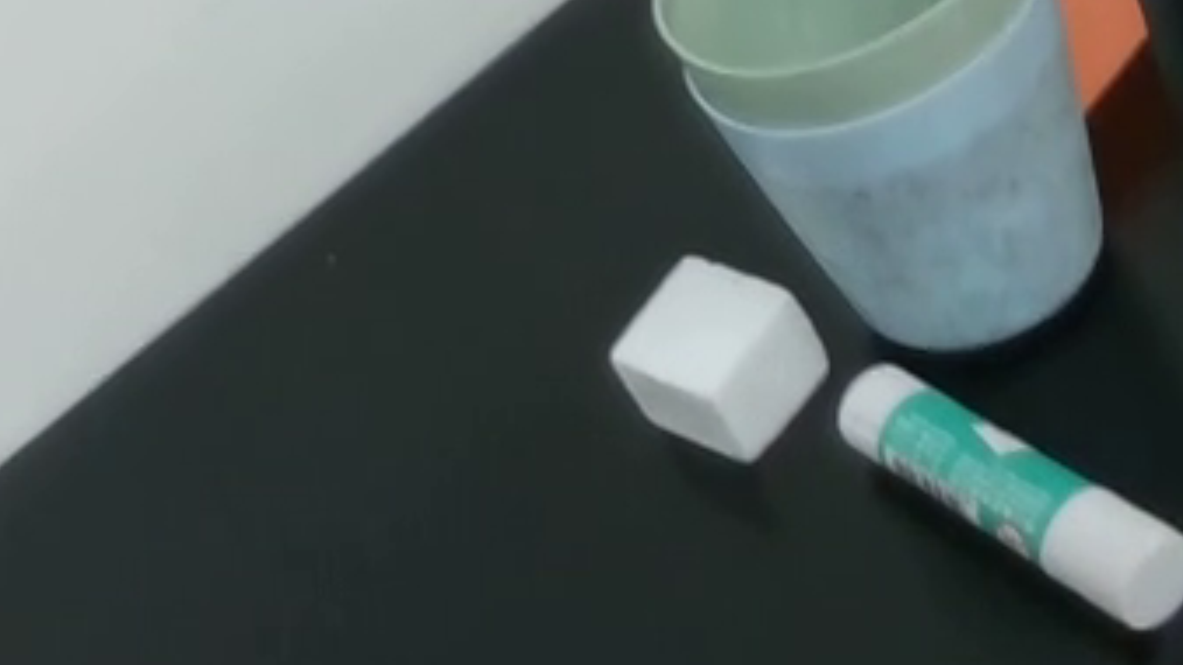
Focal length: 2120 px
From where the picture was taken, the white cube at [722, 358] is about 19 in away.
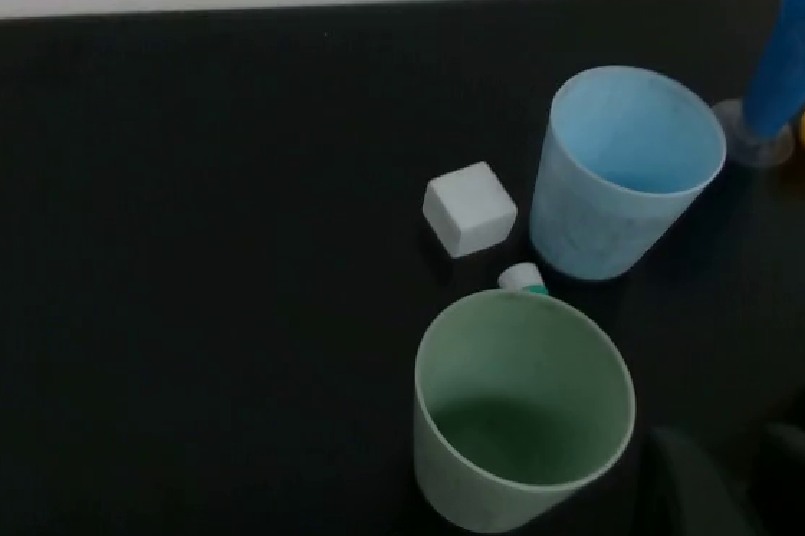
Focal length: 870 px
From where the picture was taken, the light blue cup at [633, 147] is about 17 in away.
